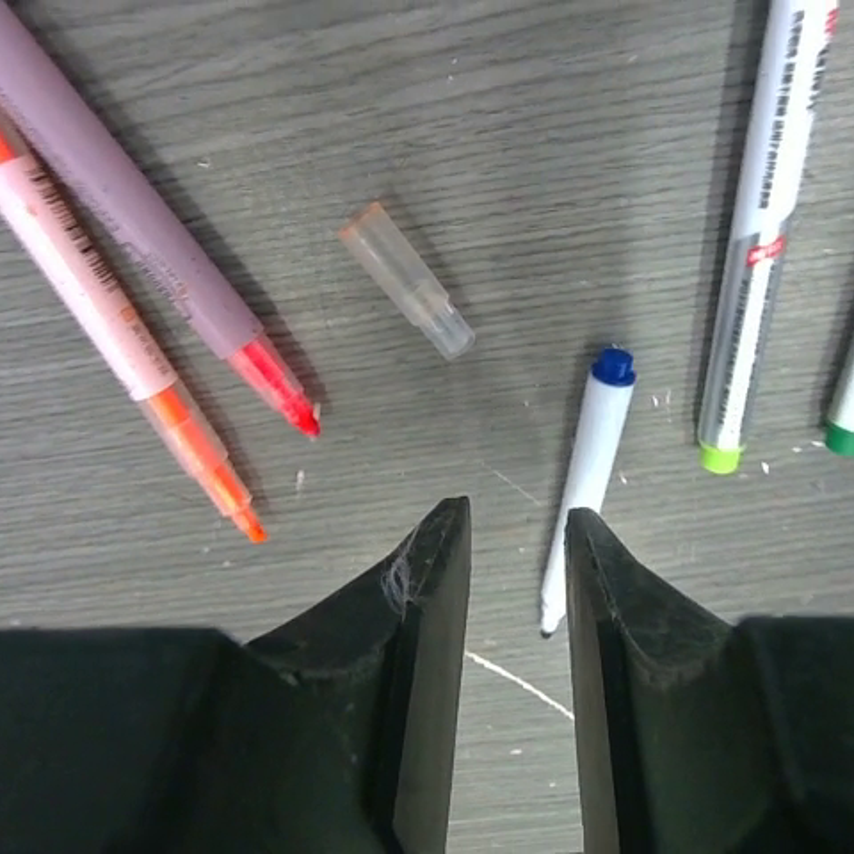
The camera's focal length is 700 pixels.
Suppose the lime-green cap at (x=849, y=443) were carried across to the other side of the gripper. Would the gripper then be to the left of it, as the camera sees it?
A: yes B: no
B
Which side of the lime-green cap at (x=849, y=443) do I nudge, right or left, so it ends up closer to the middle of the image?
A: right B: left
A
